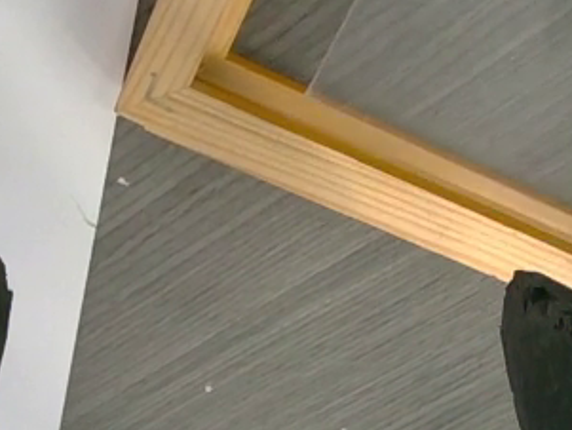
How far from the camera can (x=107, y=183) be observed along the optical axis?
0.221 meters

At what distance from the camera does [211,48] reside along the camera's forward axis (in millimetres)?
197

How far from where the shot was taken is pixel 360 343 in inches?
9.76

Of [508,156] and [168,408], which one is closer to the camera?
[508,156]

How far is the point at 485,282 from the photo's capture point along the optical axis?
0.239 m

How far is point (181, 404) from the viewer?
0.257 metres

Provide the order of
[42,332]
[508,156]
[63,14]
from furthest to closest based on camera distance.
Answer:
[42,332] → [508,156] → [63,14]

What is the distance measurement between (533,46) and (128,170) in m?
0.110

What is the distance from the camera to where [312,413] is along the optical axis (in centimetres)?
26.0

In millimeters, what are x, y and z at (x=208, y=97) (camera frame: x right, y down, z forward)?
(-19, -28, 193)

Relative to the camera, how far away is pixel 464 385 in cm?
25.6

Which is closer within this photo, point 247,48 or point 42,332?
point 247,48

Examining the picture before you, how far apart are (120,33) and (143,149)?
3.2 centimetres

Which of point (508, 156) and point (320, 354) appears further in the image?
point (320, 354)

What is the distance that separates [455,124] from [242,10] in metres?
0.064

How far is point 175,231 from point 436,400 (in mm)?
98

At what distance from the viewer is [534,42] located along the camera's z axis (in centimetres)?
20.6

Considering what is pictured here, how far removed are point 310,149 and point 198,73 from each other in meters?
0.033

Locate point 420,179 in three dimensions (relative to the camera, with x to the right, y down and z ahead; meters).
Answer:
(0.036, -0.010, 0.218)

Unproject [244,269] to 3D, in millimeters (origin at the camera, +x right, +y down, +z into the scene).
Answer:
(-12, 15, 235)

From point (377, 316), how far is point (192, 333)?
0.055 m

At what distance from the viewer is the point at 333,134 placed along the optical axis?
214 mm

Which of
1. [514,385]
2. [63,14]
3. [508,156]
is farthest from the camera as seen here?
[508,156]
